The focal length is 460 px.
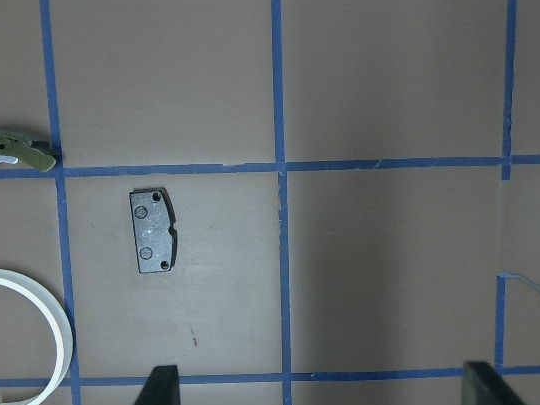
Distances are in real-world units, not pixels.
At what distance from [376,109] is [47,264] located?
0.397 metres

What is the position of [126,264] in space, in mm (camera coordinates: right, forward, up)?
(-158, 516, -69)

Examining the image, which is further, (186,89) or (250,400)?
(250,400)

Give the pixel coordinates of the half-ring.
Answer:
[58, 328]

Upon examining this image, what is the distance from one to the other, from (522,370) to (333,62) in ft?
1.327

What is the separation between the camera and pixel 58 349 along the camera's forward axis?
1.665 ft

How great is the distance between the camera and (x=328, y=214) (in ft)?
1.653

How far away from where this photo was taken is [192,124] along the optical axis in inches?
19.56

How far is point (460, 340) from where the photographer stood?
516 mm

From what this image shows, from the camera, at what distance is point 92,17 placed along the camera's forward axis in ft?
1.597

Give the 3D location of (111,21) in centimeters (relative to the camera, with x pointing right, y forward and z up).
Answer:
(-16.4, 48.7, 18.8)

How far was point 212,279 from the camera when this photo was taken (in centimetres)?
51.5

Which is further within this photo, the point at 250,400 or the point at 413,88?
the point at 250,400

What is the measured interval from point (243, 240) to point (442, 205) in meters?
0.220

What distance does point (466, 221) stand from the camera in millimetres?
501

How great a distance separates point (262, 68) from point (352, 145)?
125 millimetres

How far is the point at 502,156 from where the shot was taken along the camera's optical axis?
0.492 metres

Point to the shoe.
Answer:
(5, 152)
